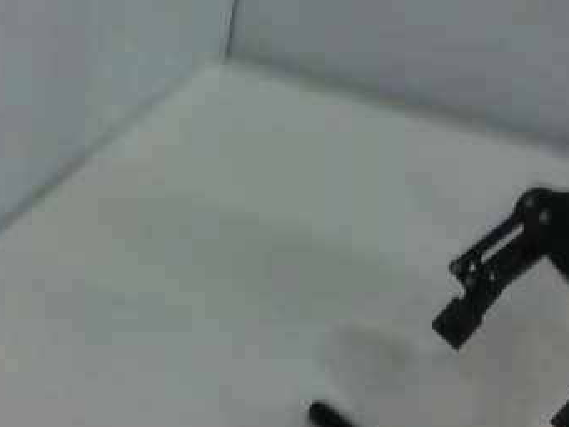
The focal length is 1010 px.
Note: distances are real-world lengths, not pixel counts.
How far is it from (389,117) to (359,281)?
0.839ft

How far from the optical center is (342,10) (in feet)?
2.912

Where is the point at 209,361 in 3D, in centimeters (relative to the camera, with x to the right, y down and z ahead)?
(-4.2, 8.2, 56.4)

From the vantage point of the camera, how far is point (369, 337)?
610mm

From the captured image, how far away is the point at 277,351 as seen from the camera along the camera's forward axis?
584mm

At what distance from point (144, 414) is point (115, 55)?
298 mm

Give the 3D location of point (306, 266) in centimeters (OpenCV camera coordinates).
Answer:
(1.4, 3.4, 66.2)

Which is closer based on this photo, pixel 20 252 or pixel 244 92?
pixel 20 252

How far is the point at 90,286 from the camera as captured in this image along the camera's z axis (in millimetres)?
605

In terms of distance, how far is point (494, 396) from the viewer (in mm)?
584

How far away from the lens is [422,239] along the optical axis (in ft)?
2.348

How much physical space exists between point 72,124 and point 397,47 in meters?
0.323

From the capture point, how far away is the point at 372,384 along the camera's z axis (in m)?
0.573

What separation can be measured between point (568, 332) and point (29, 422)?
13.28 inches

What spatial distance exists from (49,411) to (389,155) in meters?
0.395

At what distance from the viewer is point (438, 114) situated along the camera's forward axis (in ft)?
2.956

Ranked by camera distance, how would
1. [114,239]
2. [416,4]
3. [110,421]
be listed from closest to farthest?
1. [110,421]
2. [114,239]
3. [416,4]

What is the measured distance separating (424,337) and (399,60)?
0.343 m

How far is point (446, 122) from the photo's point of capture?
88.9cm

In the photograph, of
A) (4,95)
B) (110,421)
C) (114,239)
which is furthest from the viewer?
(114,239)

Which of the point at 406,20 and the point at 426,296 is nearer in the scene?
the point at 426,296

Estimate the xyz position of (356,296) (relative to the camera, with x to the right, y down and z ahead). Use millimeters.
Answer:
(44, 52, 643)

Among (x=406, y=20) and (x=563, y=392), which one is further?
(x=406, y=20)
